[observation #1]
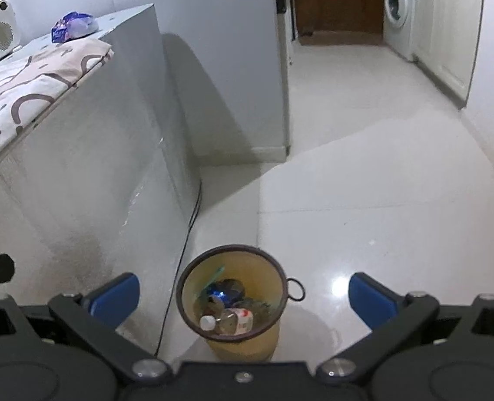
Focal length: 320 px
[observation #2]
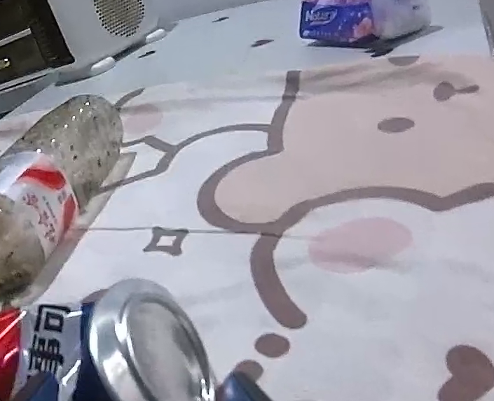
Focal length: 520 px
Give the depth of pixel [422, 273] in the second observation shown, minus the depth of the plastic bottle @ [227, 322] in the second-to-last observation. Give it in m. -0.489 m.
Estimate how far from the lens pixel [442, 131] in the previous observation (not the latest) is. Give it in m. 1.479 m.
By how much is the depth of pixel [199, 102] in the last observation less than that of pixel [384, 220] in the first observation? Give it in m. 0.648 m.
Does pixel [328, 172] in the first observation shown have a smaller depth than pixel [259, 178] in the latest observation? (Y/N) N.
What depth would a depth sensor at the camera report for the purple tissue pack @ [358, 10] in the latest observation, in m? 0.494 m.
